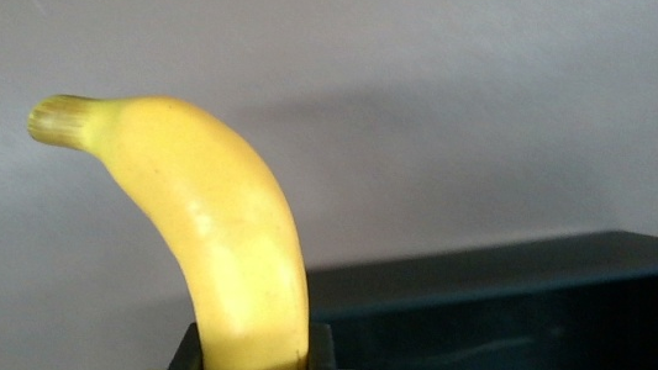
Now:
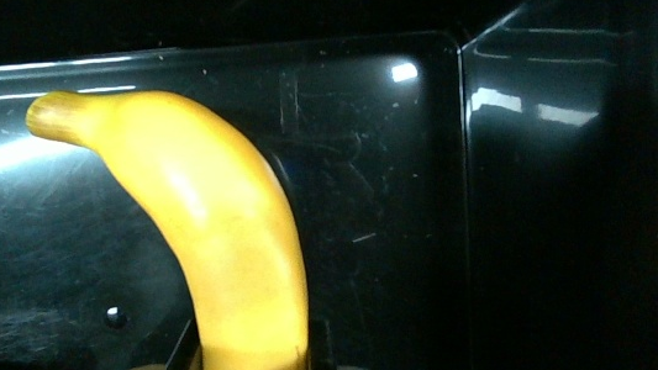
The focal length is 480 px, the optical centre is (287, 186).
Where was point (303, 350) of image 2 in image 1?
moved
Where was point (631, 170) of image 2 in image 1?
out of view
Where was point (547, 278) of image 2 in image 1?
out of view
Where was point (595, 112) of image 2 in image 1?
out of view
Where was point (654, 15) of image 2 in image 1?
out of view
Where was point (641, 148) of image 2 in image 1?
out of view
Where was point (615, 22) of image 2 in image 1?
out of view
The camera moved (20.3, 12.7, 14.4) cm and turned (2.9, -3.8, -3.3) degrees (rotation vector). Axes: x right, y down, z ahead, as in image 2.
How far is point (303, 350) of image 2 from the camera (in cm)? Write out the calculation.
Match in image 1: it moved, so can't triangulate
Depth by eye ≈ 13.5 cm
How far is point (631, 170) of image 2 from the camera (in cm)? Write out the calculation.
Match in image 1: out of view, so can't triangulate
Depth by eye ≈ 10.7 cm
